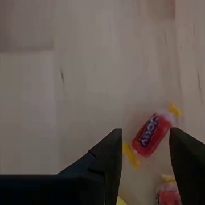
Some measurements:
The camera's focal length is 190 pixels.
how far away is the red wrapped candy at (150, 135) from the camera in this shot
Use a full sentence.
Relative to the camera, the red wrapped candy at (150, 135) sits at a depth of 12.5 cm.
To aim at the red wrapped candy at (150, 135), where should the TCP go, across and up or down? Use a full sentence.
For a straight-on approach to the red wrapped candy at (150, 135), shift the end effector 0.7 cm to the right and 0.9 cm down.
